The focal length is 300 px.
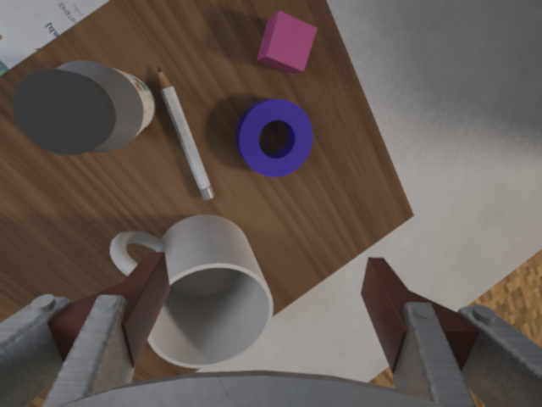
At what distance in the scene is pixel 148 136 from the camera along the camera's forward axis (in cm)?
23.8

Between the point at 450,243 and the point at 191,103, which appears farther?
the point at 450,243

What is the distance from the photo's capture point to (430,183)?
0.333 metres

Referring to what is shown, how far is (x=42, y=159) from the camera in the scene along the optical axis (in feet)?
0.733

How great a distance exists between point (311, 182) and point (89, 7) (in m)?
0.218

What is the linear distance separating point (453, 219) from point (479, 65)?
17.0 cm

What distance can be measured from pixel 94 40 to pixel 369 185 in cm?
26.7

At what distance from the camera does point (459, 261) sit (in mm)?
390

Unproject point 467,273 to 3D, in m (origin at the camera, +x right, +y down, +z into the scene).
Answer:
(0.268, 0.095, 0.403)

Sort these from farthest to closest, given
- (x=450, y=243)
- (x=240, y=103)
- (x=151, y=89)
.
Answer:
(x=450, y=243) → (x=240, y=103) → (x=151, y=89)

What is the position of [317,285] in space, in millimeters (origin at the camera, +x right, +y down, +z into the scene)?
(53, 93, 338)

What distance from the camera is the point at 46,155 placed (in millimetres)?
223

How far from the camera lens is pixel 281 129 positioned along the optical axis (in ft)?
0.871

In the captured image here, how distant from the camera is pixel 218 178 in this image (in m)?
0.265

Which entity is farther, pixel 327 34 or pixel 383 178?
pixel 383 178

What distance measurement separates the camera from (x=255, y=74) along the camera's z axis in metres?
0.244

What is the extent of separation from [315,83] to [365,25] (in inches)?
2.53
